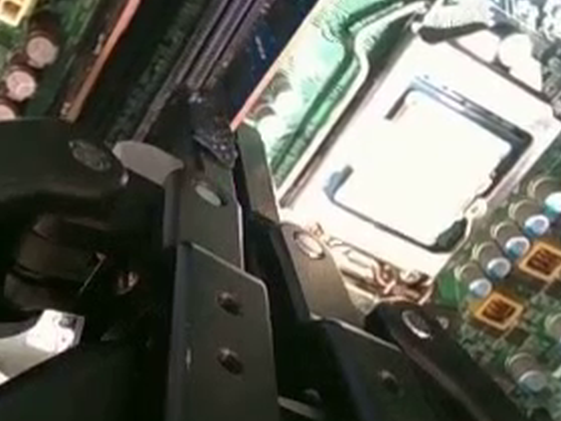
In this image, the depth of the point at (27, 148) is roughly 105 mm.
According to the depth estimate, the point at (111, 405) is 79 mm from the camera.
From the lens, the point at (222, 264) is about 102 mm away.
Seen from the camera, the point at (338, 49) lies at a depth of 183 mm.
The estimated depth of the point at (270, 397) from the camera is 82 mm.
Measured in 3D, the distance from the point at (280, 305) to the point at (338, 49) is 87 mm.
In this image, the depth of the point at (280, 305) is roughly 113 mm.
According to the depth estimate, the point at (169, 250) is 101 mm from the camera.
